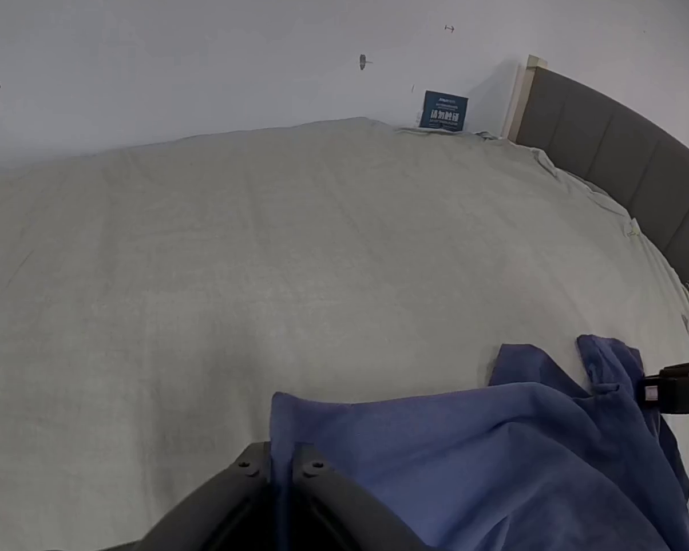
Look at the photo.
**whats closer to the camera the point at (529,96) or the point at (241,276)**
the point at (241,276)

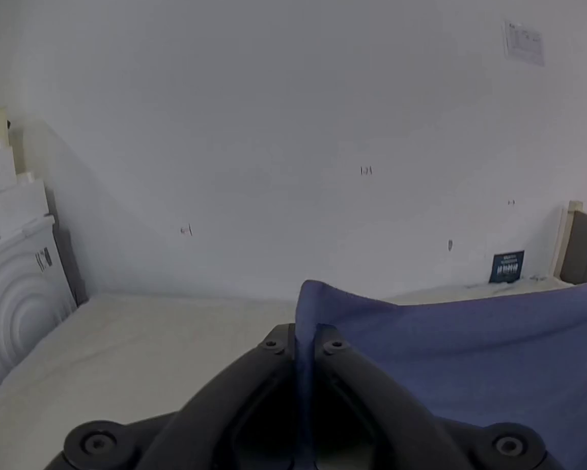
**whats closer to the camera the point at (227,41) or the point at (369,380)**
the point at (369,380)

